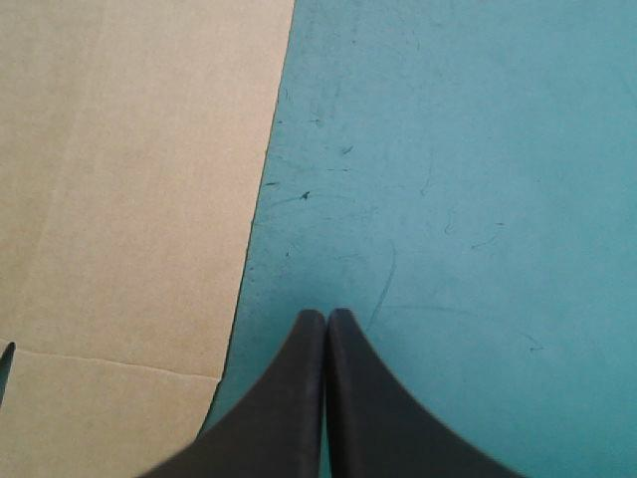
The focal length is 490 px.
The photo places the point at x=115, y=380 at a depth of 23.6cm.
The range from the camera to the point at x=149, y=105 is 26.2cm.
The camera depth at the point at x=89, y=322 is 24.1cm.
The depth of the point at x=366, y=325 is 24.7cm.
